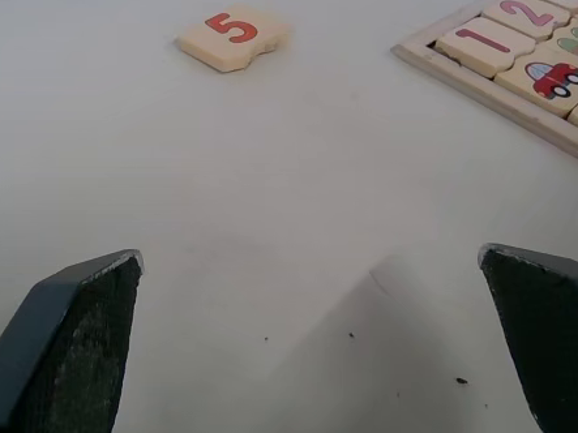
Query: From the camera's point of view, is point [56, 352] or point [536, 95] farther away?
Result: point [536, 95]
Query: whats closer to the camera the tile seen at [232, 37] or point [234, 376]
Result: point [234, 376]
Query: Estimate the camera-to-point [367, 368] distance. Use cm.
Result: 10.9 centimetres
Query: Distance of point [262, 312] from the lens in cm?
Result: 11.4 centimetres
